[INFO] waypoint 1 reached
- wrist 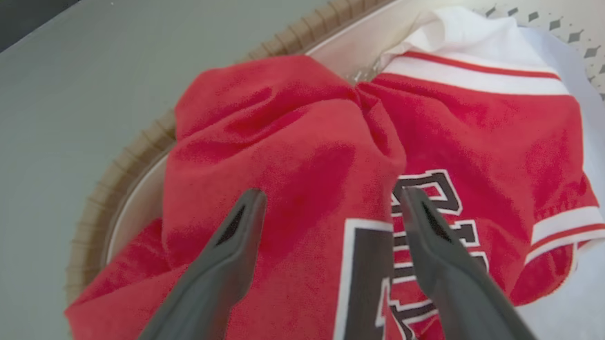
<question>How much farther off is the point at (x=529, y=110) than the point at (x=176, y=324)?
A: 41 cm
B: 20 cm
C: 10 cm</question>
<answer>C</answer>
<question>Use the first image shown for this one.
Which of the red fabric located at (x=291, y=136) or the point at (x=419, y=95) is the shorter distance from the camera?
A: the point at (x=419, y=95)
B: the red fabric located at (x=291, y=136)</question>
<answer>B</answer>
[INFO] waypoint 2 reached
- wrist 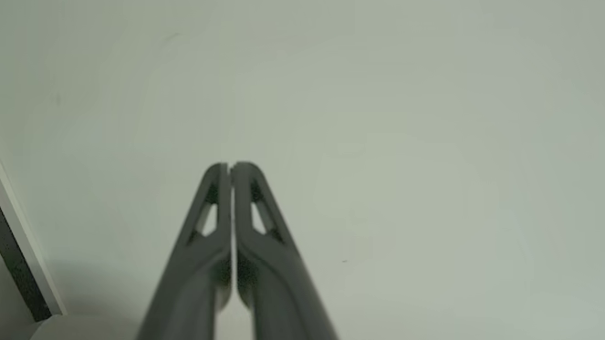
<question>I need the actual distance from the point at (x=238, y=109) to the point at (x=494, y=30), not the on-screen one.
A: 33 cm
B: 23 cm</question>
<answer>A</answer>
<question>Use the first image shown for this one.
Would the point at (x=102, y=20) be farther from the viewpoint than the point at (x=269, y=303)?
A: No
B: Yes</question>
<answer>B</answer>
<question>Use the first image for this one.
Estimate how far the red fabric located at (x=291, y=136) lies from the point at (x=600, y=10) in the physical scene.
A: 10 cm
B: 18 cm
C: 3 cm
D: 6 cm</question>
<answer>B</answer>
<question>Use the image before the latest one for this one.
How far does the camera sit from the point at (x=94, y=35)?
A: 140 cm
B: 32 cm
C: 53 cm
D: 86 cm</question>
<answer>B</answer>
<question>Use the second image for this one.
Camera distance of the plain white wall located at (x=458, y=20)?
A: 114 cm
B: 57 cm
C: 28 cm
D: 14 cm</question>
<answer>B</answer>
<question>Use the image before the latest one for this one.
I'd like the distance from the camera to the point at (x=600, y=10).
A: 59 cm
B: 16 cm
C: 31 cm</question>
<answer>B</answer>
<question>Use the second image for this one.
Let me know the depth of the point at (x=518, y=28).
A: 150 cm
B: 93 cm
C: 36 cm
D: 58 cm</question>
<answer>D</answer>
